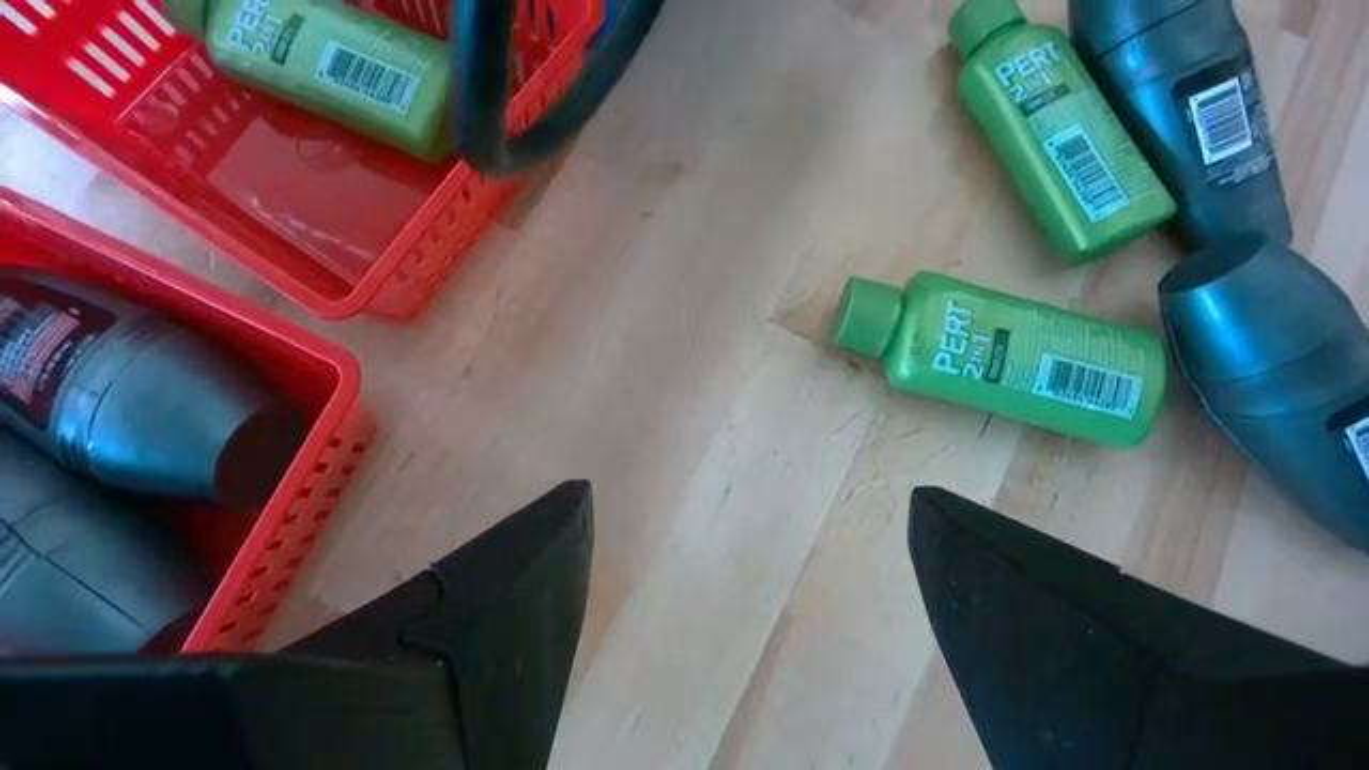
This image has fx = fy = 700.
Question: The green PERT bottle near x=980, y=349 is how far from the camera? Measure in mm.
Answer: roughly 209 mm

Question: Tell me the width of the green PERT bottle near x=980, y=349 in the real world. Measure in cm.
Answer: roughly 4 cm

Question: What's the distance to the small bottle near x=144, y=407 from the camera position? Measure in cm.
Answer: roughly 17 cm

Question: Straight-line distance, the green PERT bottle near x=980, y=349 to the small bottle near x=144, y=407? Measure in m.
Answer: roughly 0.23 m

